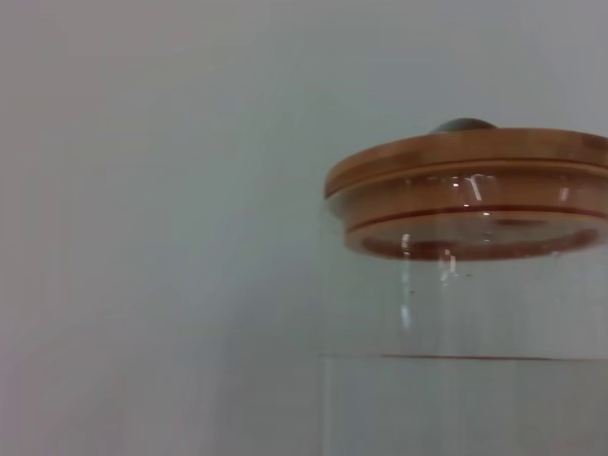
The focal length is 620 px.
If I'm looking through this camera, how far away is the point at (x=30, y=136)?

Approximately 41.1 centimetres.

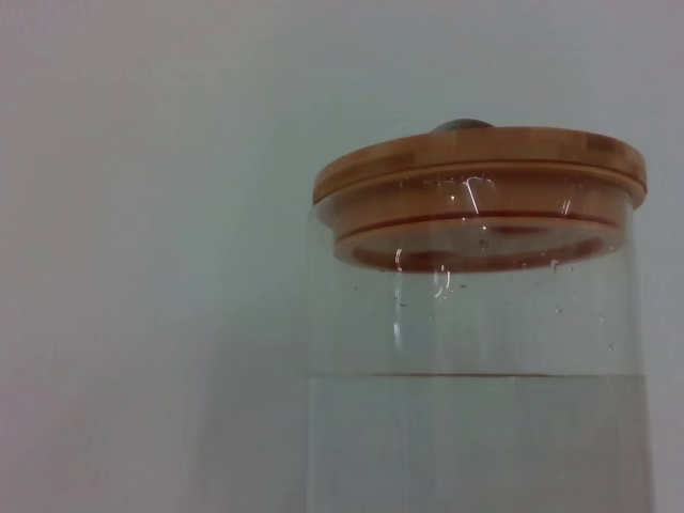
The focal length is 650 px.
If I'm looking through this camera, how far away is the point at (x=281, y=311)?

Approximately 39.4 centimetres.

